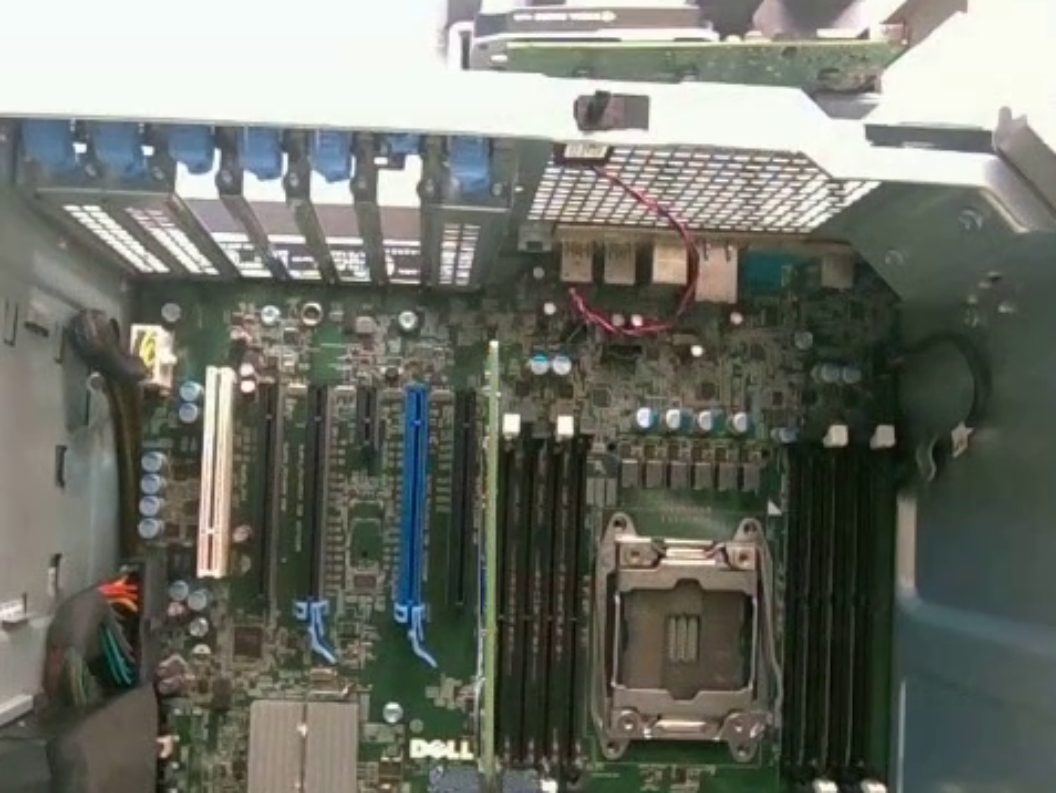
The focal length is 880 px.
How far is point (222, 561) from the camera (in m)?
0.354
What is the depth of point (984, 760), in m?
0.310
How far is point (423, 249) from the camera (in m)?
0.310
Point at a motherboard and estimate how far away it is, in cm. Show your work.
Position in the image: (556, 530)
Opposite edges: (170, 575), (891, 584)
Span in the image = √((891 - 170)² + (584 - 575)²) = 721 px
Actual span ≈ 30.6 cm
Depth = focal length × actual span / span in the image = 880 × 30.6 / 721 = 37.3 cm
